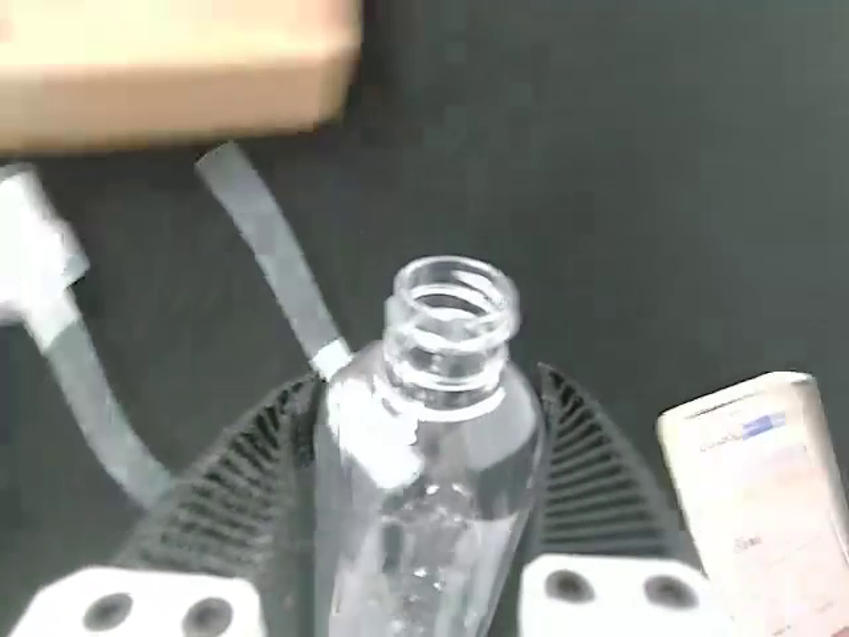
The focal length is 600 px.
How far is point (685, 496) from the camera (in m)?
0.260
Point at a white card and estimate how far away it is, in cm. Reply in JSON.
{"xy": [755, 465], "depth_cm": 26.7}
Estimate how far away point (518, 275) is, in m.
0.259
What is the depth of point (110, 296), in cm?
22.3
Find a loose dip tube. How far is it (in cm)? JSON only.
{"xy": [265, 252], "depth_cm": 23.7}
